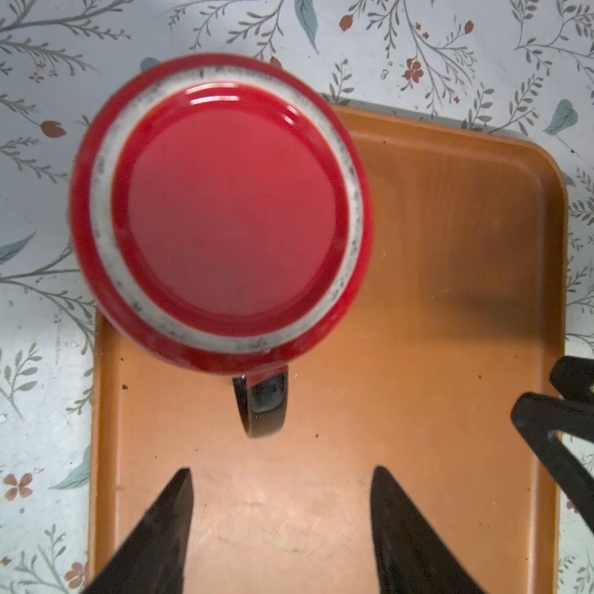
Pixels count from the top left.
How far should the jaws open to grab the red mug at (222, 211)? I'd estimate 7.9cm.
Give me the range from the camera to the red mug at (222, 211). 8.8cm.
